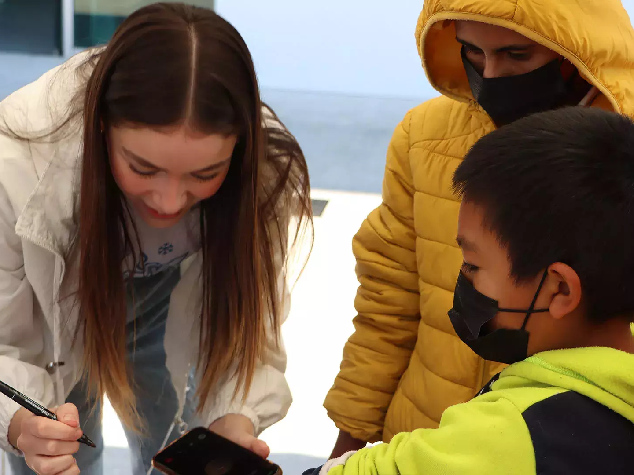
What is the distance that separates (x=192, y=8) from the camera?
1.26 meters

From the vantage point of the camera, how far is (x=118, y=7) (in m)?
6.52

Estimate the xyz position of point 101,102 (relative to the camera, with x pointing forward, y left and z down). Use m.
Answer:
(1.20, 0.32, -0.20)

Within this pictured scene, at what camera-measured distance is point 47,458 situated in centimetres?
114

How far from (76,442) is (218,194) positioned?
1.51 feet

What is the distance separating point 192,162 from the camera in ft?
3.86

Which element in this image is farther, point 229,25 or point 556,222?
point 229,25

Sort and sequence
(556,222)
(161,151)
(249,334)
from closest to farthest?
(556,222) < (161,151) < (249,334)

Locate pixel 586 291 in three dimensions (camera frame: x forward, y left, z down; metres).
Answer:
(0.88, -0.28, 0.06)

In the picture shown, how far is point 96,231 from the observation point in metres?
1.25

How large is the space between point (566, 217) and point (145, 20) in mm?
674

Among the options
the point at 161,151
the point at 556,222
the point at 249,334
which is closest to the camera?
the point at 556,222

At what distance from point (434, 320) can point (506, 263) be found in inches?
17.7

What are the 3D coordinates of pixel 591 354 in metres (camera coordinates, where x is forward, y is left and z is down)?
(0.85, -0.28, 0.12)

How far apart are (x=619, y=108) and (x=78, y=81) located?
2.67 ft

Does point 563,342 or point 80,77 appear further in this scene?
point 80,77

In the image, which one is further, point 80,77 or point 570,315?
point 80,77

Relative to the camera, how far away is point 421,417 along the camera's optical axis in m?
1.37

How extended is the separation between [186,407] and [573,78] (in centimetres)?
95

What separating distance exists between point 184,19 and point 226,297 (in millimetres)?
473

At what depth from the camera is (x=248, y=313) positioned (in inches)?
55.7

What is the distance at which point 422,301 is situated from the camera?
1.36 meters

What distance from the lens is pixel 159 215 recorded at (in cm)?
125
